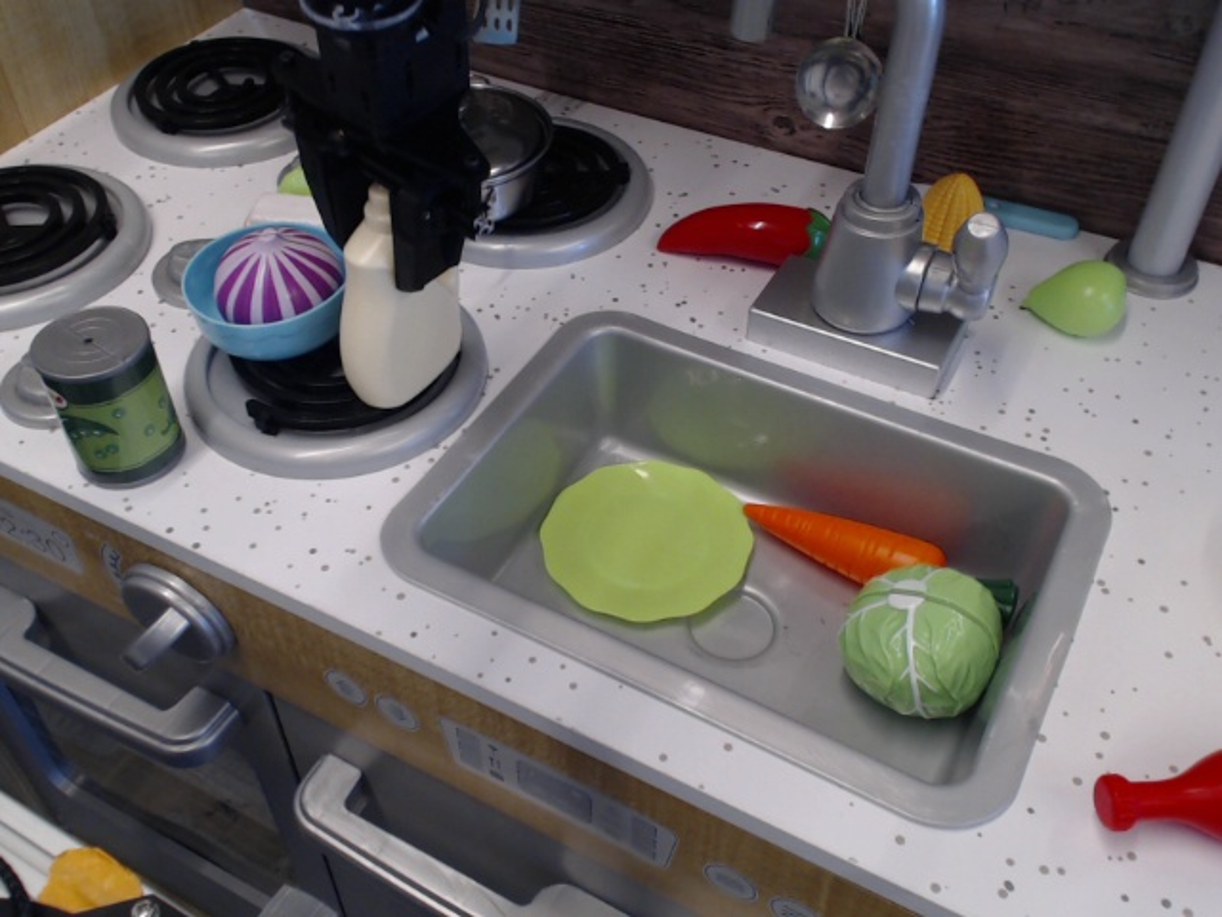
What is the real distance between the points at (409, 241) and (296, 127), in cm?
5.9
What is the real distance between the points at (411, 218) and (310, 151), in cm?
5.2
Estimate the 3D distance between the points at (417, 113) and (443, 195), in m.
0.029
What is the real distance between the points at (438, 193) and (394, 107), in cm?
3.2
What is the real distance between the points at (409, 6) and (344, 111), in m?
0.049
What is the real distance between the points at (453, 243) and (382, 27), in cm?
10.1
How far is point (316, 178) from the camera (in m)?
0.437
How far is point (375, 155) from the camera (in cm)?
42.0
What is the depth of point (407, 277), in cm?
44.2
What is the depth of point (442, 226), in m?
0.420
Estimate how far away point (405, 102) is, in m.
0.396
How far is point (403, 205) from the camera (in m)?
0.408
